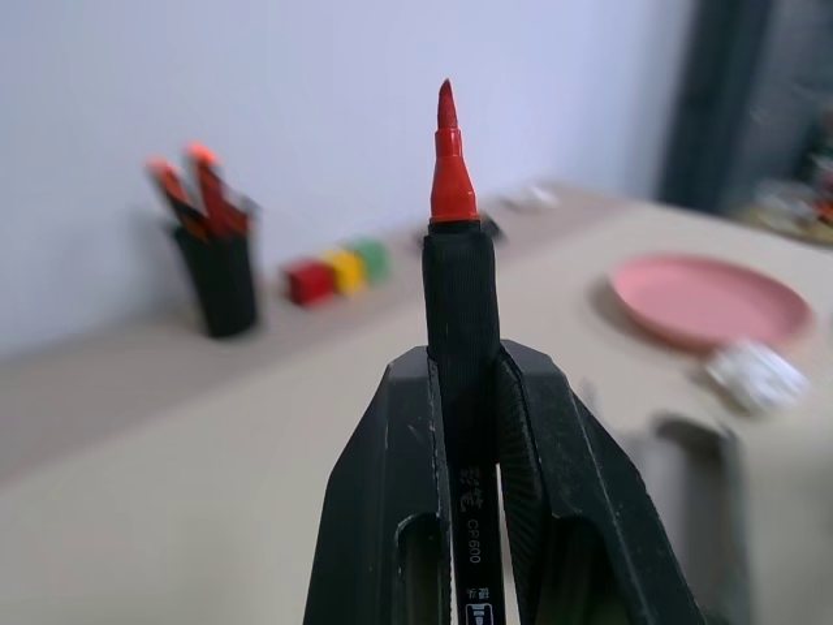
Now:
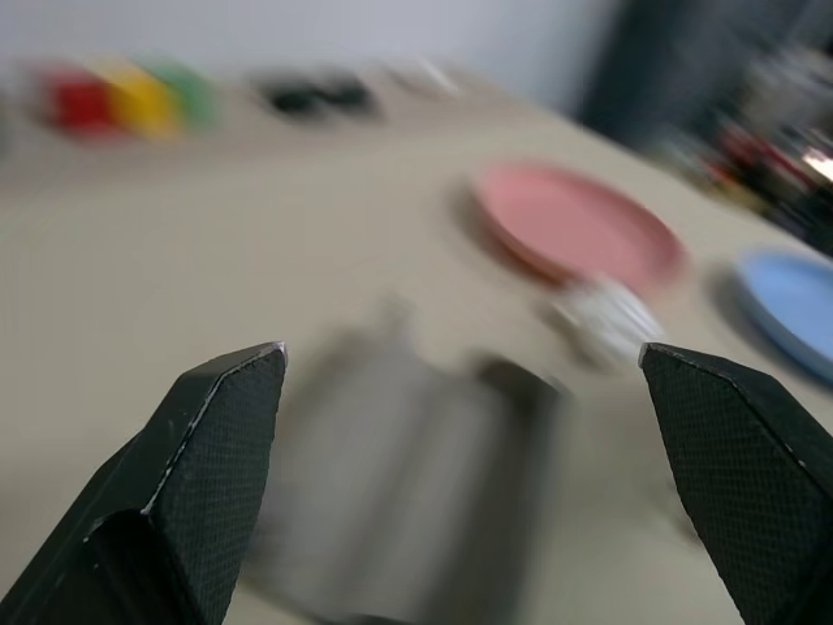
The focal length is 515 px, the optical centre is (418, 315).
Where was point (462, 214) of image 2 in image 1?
[605, 308]
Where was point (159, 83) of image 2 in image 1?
[355, 256]
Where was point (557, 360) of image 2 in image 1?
[721, 413]
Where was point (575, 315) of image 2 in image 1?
[724, 376]
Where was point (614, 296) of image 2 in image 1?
[756, 354]
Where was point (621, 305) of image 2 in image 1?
[764, 361]
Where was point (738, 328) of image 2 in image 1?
out of view
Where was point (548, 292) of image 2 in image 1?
[698, 361]
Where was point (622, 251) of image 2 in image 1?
[750, 314]
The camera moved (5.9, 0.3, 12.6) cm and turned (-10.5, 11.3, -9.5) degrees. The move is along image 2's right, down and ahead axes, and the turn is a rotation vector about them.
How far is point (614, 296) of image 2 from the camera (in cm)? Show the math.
Match in image 1: (756, 354)
Lens distortion: small
Corrected for the turn = (756, 354) rotated by (10.5, -11.3, 9.5) degrees = (622, 302)
Parallax in x = 622 - 614 = 8 px, too small to triangulate
Depth ≈ 36.1 cm
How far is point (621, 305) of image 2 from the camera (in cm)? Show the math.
Match in image 1: (764, 361)
Lens distortion: small
Corrected for the turn = (764, 361) rotated by (10.5, -11.3, 9.5) degrees = (627, 309)
Parallax in x = 627 - 621 = 6 px, too small to triangulate
Depth ≈ 35.6 cm
